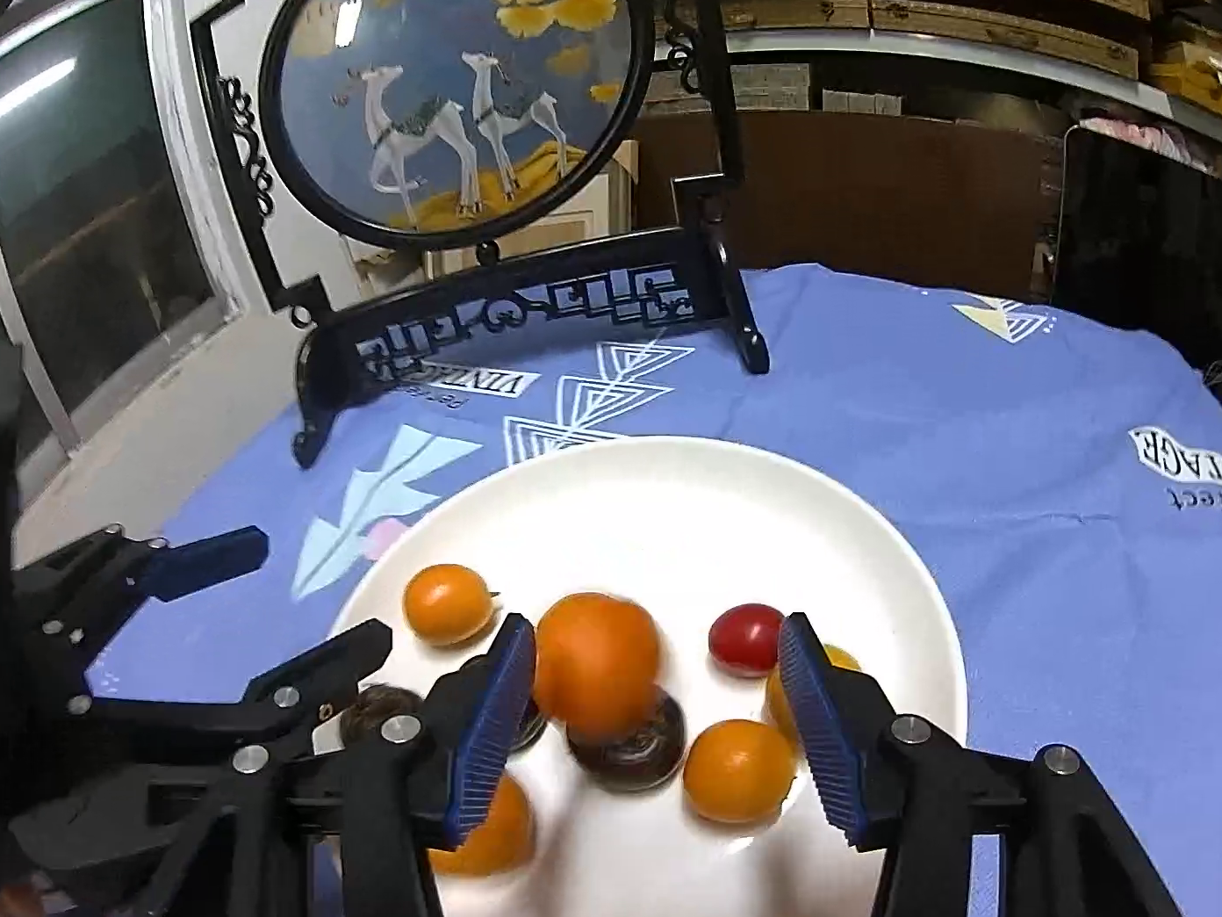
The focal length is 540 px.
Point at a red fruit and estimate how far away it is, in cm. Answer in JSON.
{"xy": [745, 632], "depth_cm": 19.0}
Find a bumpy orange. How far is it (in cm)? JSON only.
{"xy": [502, 842], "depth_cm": 13.7}
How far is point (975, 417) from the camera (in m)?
0.30
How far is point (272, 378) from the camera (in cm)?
107.0
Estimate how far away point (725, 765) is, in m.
0.15
